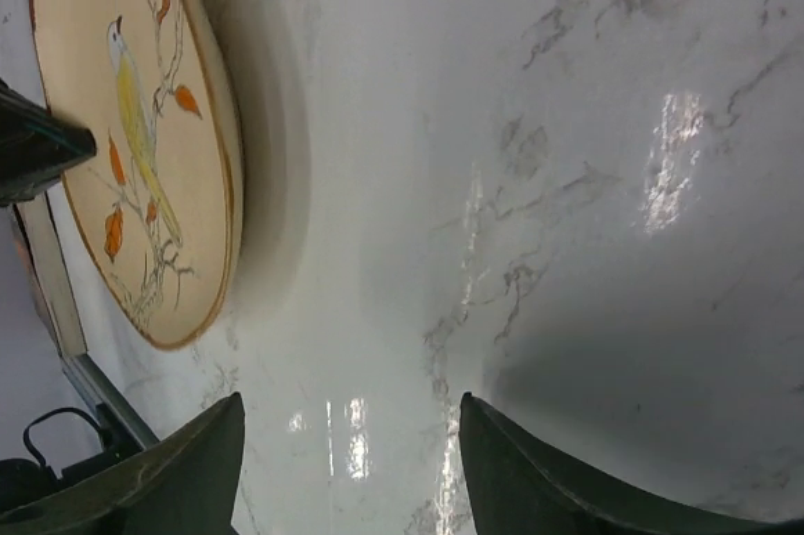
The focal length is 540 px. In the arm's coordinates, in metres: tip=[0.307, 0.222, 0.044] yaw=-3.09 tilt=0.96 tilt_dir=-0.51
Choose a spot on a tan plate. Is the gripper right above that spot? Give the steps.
Tan plate: at (132, 69)
Where the gripper would land: (433, 371)
Offset right in the image ~ -0.179 m
Offset up in the image ~ 0.091 m
Image right, in the arm's axes = (cos(yaw), sin(yaw)) = (cos(-3.09), sin(-3.09)) = (-0.999, -0.052)
Image up, in the arm's axes = (-sin(yaw), cos(yaw)) = (0.052, -0.999)
Move = offset right * image right + offset up * image up = -0.179 * (-0.999, -0.052) + 0.091 * (0.052, -0.999) = (0.184, -0.082) m
New position = tip + move = (0.307, 0.222) + (0.184, -0.082) = (0.491, 0.140) m
Length of the move = sqrt(0.184**2 + (-0.082)**2) = 0.201 m
Lined up (within 0.02 m)? 0.201 >= 0.02, so no
